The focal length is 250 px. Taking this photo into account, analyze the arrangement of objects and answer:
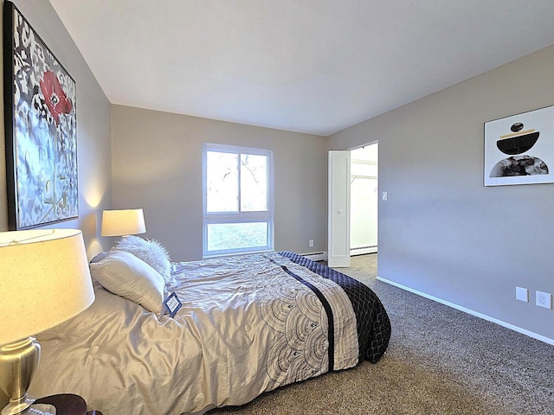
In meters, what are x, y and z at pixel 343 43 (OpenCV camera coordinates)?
(0.53, -1.31, 1.98)

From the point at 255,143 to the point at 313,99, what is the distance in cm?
142

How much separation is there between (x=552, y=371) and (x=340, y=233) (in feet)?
9.37

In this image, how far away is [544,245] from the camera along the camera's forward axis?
212 centimetres

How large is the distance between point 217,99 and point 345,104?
1.65 m

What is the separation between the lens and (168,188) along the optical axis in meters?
3.63

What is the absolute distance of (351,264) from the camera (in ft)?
15.2

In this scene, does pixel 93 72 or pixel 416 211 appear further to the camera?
pixel 416 211

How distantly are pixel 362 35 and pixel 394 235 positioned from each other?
2558mm

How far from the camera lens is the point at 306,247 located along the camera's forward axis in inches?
188

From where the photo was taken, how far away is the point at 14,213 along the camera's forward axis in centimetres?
111

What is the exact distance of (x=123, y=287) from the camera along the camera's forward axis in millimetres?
1372

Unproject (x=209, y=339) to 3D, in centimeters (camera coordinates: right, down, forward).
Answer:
(-37, 71, 134)

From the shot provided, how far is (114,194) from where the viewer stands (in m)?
3.33

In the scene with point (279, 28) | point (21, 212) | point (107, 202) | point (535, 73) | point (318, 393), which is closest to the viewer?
point (21, 212)

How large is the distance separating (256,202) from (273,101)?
180cm

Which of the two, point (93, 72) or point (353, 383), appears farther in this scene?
point (93, 72)

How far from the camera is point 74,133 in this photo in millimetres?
1859

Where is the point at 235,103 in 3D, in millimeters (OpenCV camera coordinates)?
(-544, -1351, 3207)

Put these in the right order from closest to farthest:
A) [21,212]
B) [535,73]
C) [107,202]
[21,212], [535,73], [107,202]

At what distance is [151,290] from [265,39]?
1.97 metres

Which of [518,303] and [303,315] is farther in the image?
[518,303]

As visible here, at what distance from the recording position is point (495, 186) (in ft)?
7.97
